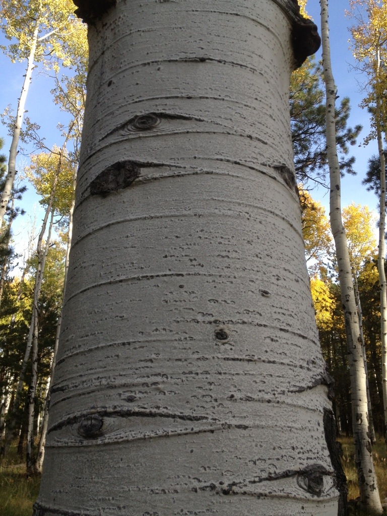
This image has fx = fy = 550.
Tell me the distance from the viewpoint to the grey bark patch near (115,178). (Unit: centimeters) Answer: 83.9 centimeters
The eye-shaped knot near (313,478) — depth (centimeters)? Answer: 69.0 centimeters
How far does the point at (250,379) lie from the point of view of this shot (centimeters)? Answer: 69.8 centimeters
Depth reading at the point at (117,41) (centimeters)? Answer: 98.3 centimeters
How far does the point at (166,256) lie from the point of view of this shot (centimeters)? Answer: 75.8 centimeters
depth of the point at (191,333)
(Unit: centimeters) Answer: 71.0 centimeters
